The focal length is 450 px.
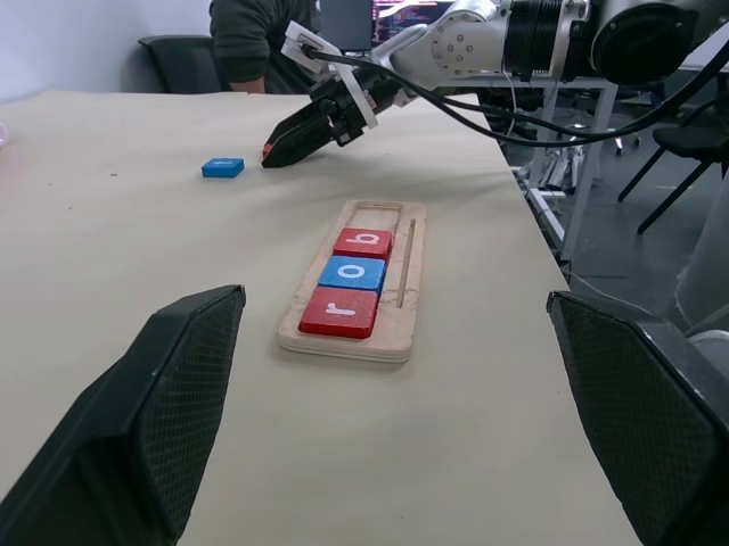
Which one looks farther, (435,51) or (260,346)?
(435,51)

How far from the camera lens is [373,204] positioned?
1.044 feet

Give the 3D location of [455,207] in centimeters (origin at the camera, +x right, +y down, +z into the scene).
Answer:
(6.6, -5.1, 32.7)

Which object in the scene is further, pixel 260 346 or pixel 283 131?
pixel 283 131

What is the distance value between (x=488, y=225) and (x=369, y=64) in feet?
0.559

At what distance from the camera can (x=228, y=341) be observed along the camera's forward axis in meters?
0.090

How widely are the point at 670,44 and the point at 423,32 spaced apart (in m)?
0.174

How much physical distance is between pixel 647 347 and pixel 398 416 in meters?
0.106

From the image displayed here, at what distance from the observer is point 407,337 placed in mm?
188

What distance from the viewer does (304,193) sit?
0.348 meters

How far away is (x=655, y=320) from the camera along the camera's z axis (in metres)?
0.073

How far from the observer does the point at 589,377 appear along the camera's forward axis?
3.28 inches

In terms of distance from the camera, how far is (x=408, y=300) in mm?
211

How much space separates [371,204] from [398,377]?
0.167 m

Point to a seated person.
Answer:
(256, 39)

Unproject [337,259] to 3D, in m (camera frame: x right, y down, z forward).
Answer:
(-0.014, -0.009, 0.235)

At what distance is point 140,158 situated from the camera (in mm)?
437

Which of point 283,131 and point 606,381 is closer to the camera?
point 606,381
